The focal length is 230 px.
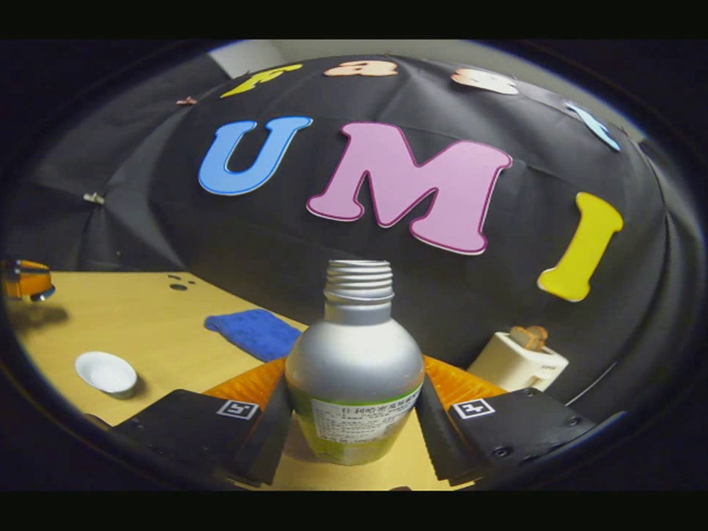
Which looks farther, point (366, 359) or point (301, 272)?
point (301, 272)

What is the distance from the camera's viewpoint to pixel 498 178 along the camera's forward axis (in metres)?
0.35

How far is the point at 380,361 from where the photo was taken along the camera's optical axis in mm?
84

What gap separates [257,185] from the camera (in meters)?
0.42

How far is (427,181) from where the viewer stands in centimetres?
38.0

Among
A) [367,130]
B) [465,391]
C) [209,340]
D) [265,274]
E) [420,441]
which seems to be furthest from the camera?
[265,274]

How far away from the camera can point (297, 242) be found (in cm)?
44.9

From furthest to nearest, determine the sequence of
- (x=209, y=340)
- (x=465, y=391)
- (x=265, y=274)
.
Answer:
(x=265, y=274)
(x=209, y=340)
(x=465, y=391)

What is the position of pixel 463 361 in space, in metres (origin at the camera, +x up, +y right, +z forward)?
(-0.262, 0.272, 0.449)

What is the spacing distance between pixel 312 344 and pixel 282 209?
1.327 feet

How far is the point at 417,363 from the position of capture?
0.09 metres

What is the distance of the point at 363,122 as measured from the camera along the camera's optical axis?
36.6 centimetres

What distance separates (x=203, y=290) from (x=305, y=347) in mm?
525

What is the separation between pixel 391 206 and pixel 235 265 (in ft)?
1.28

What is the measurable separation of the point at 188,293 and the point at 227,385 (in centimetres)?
46.9

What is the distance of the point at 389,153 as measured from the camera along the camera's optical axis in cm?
37.8

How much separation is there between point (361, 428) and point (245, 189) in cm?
50.6

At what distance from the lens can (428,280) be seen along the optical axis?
42.3cm

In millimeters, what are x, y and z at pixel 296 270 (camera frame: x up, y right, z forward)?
(-10, -121, 466)

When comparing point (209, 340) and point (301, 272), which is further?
point (301, 272)

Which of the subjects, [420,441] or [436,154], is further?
[436,154]

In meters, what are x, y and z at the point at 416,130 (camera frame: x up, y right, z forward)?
(0.321, 0.127, 0.359)
